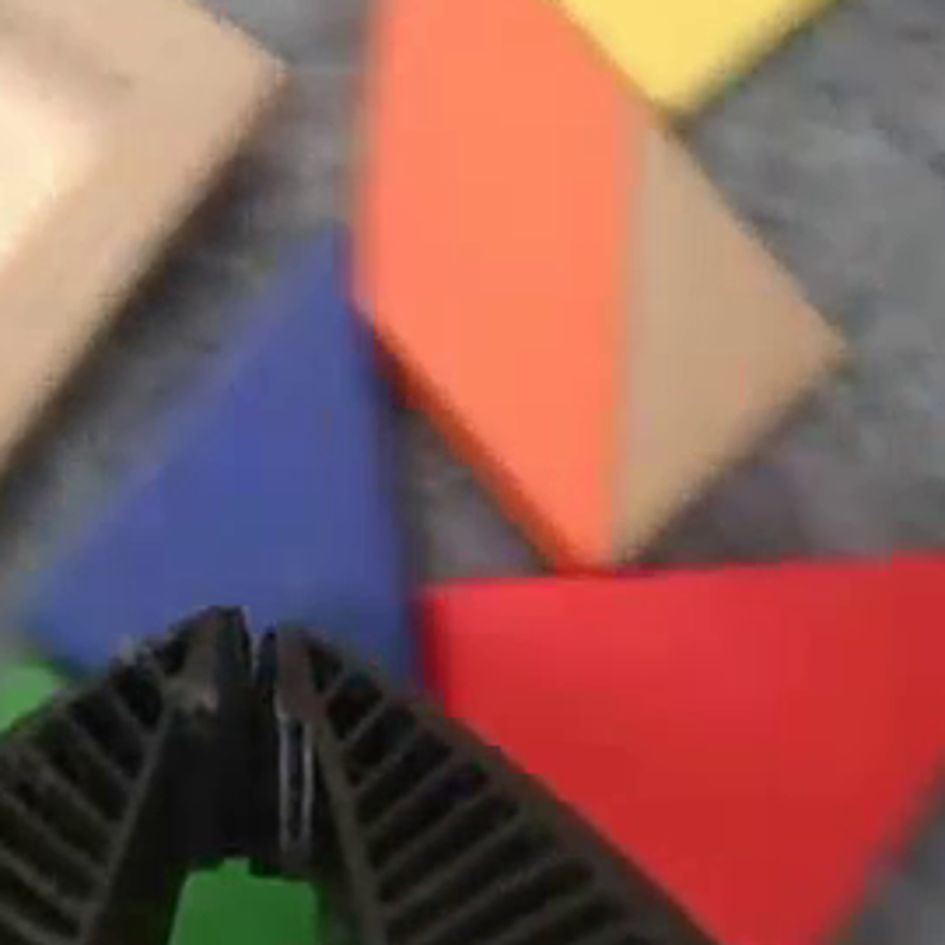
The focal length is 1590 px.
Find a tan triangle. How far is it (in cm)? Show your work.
Position in the image: (726, 337)
Edges: (630, 338), (840, 348)
Apparent span = sqrt((840 - 630)^2 + (348 - 338)^2) = 210 px
True span: about 2.3 cm
Distance from the camera = focal length * true span / apparent span = 1590 * 2.3 / 210 = 17.4 cm
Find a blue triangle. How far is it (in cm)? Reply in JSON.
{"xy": [257, 512], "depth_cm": 14.8}
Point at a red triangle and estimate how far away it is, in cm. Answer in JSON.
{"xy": [747, 726], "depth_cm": 15.2}
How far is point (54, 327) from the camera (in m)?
0.145
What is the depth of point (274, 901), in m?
0.143
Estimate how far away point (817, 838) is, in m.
0.151
